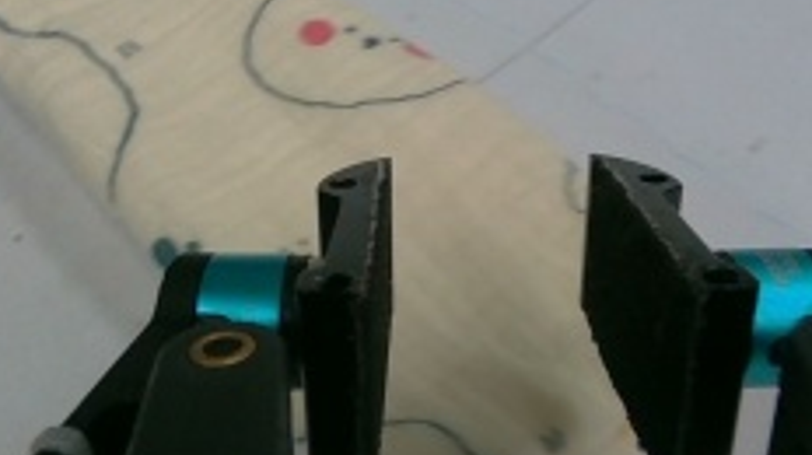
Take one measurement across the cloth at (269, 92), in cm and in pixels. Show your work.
Physical span ≈ 6.5 cm
Opposite edges: (123, 218), (363, 13)
Span in pixels = √((363 - 123)² + (218 - 13)²) = 316 px
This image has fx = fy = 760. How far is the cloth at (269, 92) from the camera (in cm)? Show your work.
Distance = focal length · physical span / span in pixels = 760 · 6.5 / 316 = 15.6 cm
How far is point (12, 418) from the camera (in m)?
0.150
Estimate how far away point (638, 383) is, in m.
0.084
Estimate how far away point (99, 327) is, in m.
0.158
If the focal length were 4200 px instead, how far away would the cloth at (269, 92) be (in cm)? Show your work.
Distance = focal length · physical span / span in pixels = 4200 · 6.5 / 316 = 86.4 cm
